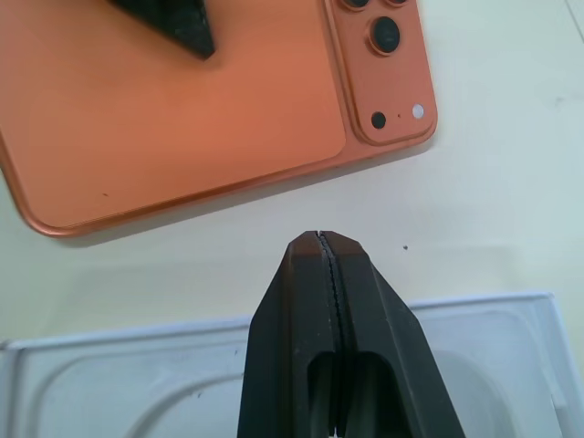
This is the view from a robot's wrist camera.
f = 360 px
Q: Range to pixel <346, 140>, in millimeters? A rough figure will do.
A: 155 millimeters.
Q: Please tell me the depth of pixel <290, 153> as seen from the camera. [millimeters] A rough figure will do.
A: 145 millimeters.
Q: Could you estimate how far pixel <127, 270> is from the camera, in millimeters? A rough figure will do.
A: 128 millimeters.
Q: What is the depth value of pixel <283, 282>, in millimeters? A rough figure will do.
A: 72 millimeters.
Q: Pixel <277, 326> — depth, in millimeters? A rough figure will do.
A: 64 millimeters.
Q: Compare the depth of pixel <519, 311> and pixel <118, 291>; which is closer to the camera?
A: Pixel <118, 291>.
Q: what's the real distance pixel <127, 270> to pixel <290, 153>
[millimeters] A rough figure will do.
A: 76 millimeters.
